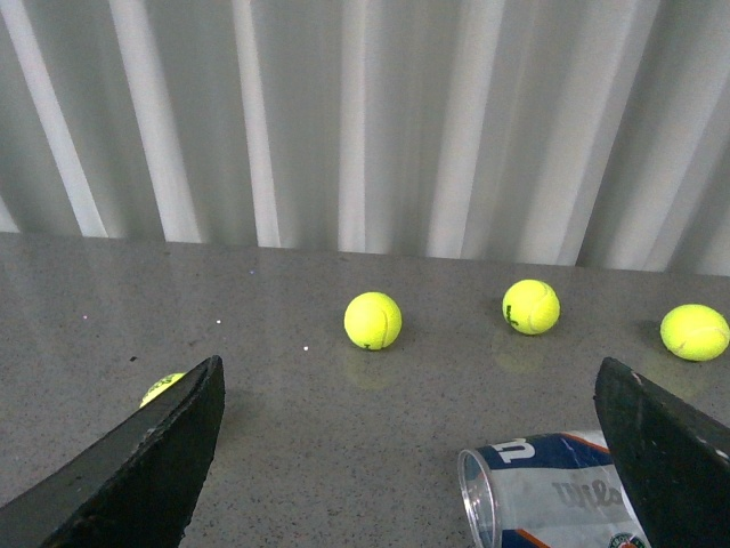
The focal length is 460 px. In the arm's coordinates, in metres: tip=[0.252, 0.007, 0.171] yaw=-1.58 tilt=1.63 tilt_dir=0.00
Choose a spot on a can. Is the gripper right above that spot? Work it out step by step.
Can: at (549, 490)
Spot straight below the gripper: below the image
Gap right in the image ~ 0.120 m
Gap up in the image ~ 0.129 m
Image right, in the arm's axes = (cos(yaw), sin(yaw)) = (cos(-1.58), sin(-1.58)) = (-0.009, -1.000)
Image up, in the arm's axes = (-sin(yaw), cos(yaw)) = (1.000, -0.009)
Move = gap right * image right + gap up * image up = 0.120 * (-0.009, -1.000) + 0.129 * (1.000, -0.009) = (0.128, -0.121) m
New position = tip + move = (0.252, 0.007) + (0.128, -0.121) = (0.380, -0.114) m
Distance to move = sqrt(0.128**2 + (-0.121)**2) = 0.176 m
Lined up (within 0.02 m)? 0.176 >= 0.02, so no
